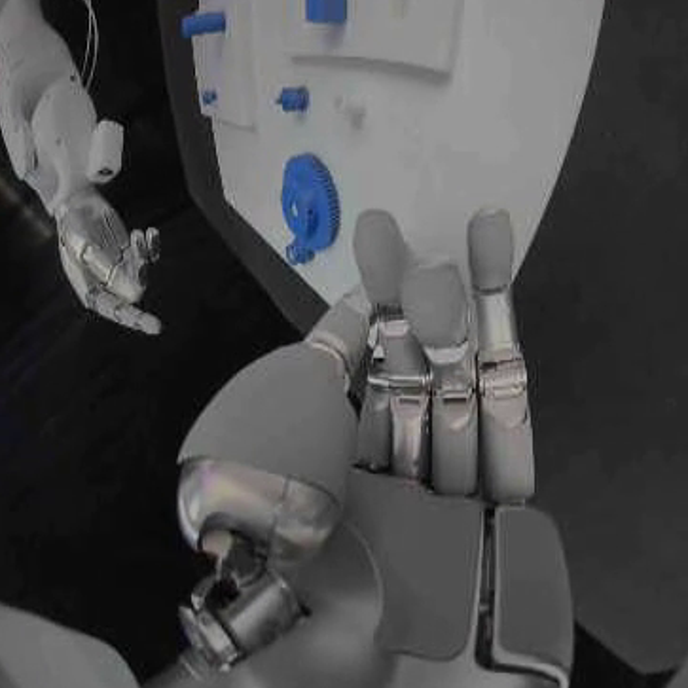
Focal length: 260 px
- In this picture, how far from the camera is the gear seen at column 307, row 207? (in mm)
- 162 millimetres
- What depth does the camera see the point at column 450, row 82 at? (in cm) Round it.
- 8 centimetres
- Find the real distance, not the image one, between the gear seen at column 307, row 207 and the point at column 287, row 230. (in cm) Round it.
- 9 centimetres
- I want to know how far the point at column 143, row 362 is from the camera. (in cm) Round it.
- 59 centimetres
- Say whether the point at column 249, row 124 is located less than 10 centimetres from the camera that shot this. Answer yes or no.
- no
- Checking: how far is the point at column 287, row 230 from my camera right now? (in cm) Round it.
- 24 centimetres
